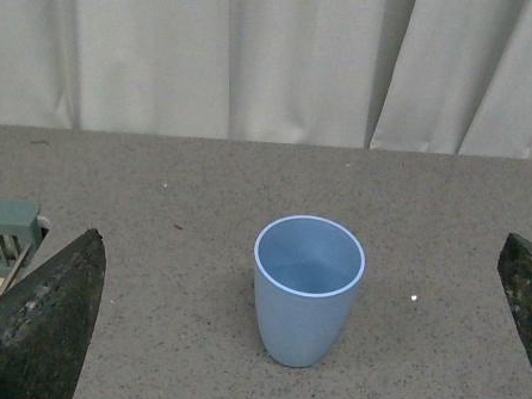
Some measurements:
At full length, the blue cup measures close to 4.5 in.
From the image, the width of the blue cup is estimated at 2.8 in.
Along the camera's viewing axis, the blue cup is 15.4 in out.
